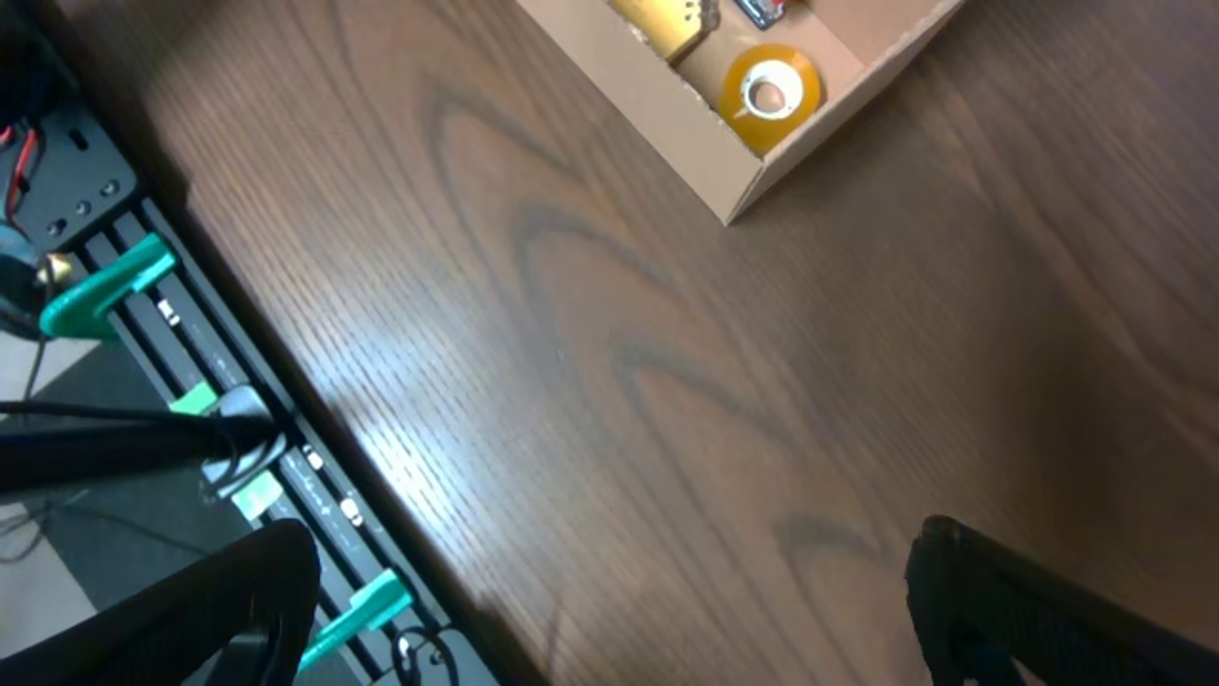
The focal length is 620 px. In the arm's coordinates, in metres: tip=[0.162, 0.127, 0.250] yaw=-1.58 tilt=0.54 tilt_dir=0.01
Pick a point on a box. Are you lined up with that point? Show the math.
Box: at (861, 37)
Where the gripper would land: (610, 450)
Offset right in the image ≈ 0.151 m
Offset up in the image ≈ 0.245 m
Image right, in the arm's axes = (cos(yaw), sin(yaw)) = (cos(-1.58), sin(-1.58)) = (-0.009, -1.000)
Image up, in the arm's axes = (-sin(yaw), cos(yaw)) = (1.000, -0.009)
Move = offset right × image right + offset up × image up = 0.151 × (-0.009, -1.000) + 0.245 × (1.000, -0.009) = (0.244, -0.153) m
New position = tip + move = (0.162, 0.127) + (0.244, -0.153) = (0.406, -0.026) m
Distance to move = √(0.244² + (-0.153)²) = 0.288 m
Lined up (within 0.02 m)? 0.288 ≥ 0.02, so no
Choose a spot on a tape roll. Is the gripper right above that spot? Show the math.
Tape roll: at (772, 82)
Where the gripper would land: (610, 450)
Offset right in the image ≈ 0.094 m
Offset up in the image ≈ 0.212 m
Image right, in the arm's axes = (cos(yaw), sin(yaw)) = (cos(-1.58), sin(-1.58)) = (-0.009, -1.000)
Image up, in the arm's axes = (-sin(yaw), cos(yaw)) = (1.000, -0.009)
Move = offset right × image right + offset up × image up = 0.094 × (-0.009, -1.000) + 0.212 × (1.000, -0.009) = (0.211, -0.096) m
New position = tip + move = (0.162, 0.127) + (0.211, -0.096) = (0.373, 0.031) m
Distance to move = √(0.211² + (-0.096)²) = 0.232 m
Lined up (within 0.02 m)? 0.232 ≥ 0.02, so no
